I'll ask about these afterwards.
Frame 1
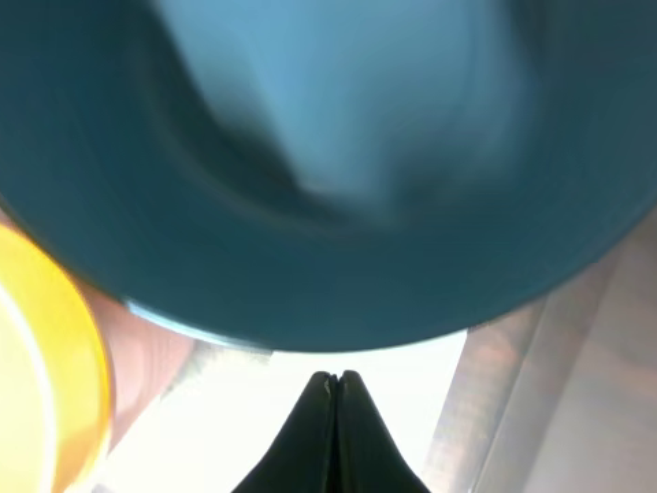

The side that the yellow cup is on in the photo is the left.
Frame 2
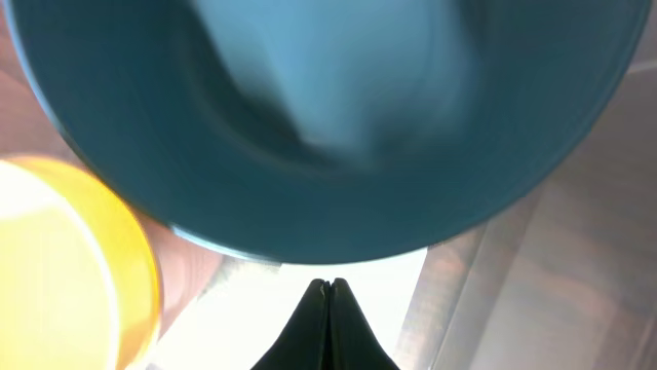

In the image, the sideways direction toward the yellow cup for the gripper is left.
